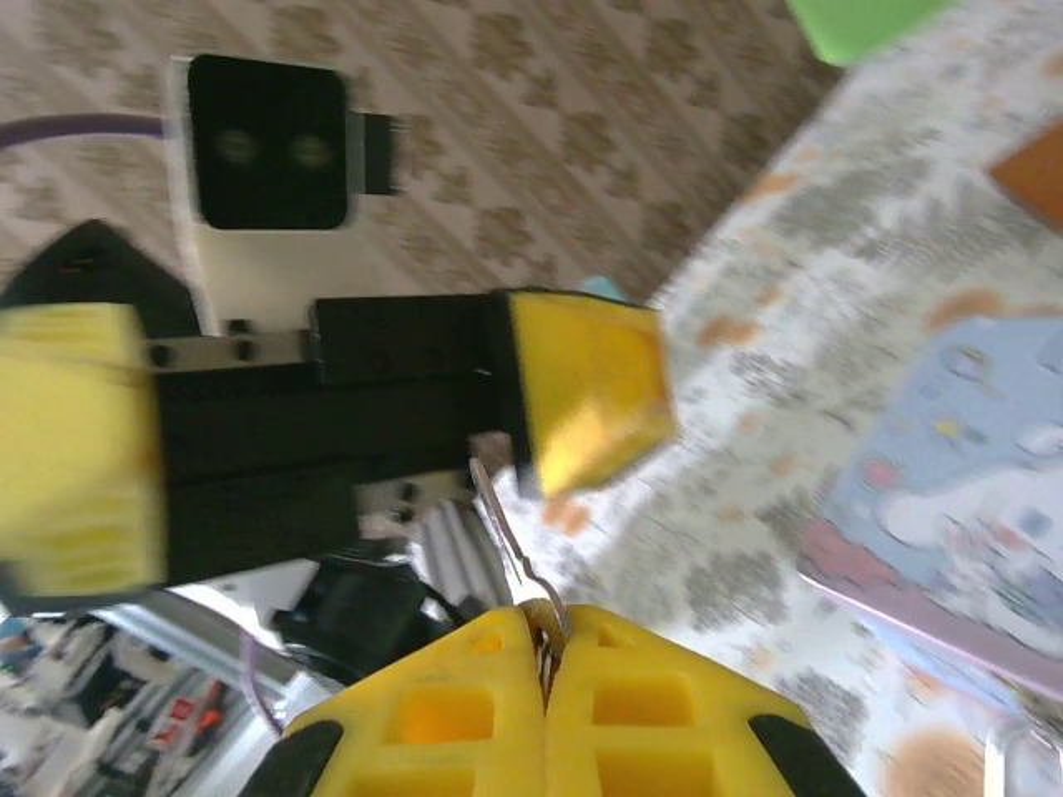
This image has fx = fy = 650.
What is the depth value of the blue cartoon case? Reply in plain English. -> Along the camera's viewing axis, the blue cartoon case is 21.1 centimetres out.
